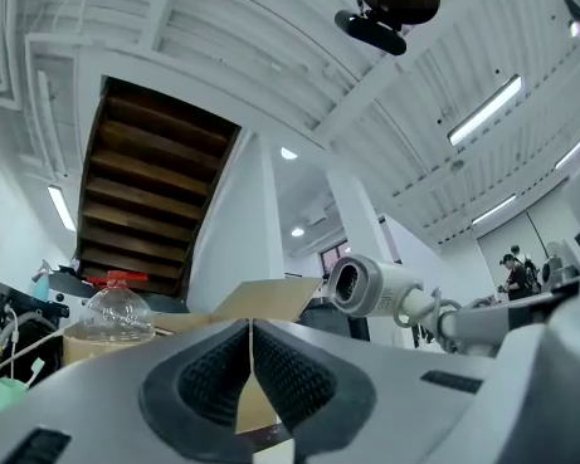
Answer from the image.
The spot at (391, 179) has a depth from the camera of 2.73 meters.
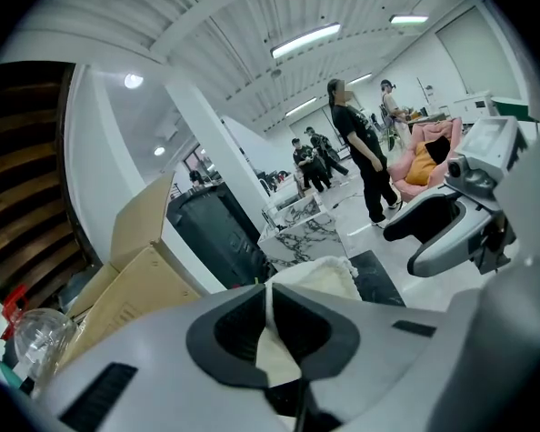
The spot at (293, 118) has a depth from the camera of 4.98 meters.
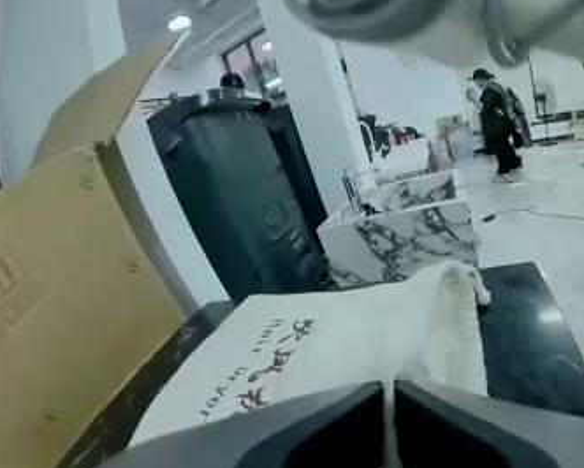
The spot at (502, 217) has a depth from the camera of 2.00 meters.
